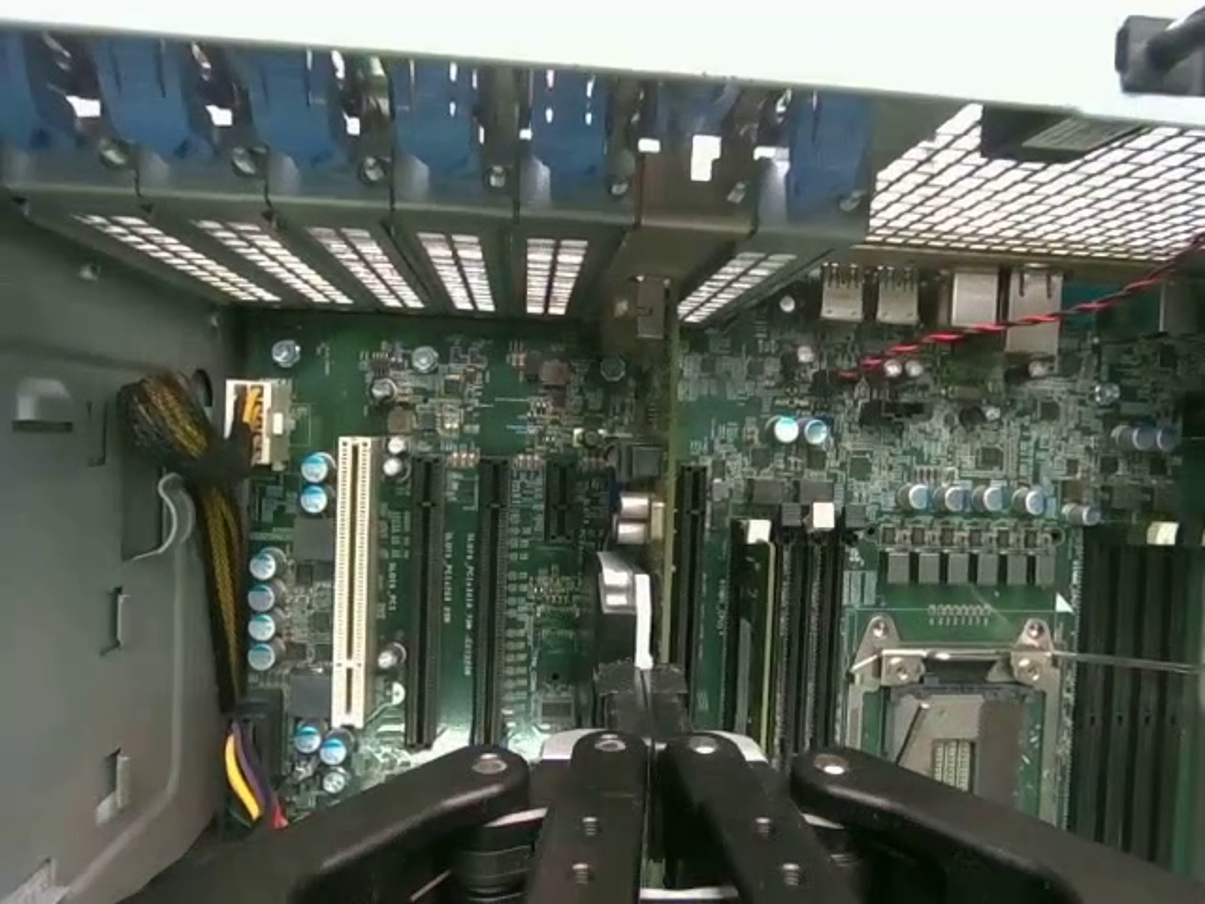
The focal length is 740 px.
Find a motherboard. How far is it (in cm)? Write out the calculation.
Position in the image: (855, 528)
Edge pixels: (254, 553), (1083, 561)
Span in the image = sqrt((1083 - 254)**2 + (561 - 553)**2) = 829 px
Actual span ~ 27.4 cm
Distance from the camera = focal length * actual span / span in the image = 740 * 27.4 / 829 = 24.5 cm
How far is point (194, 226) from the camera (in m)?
0.137
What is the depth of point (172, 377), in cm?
16.4
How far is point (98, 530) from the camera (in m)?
0.162
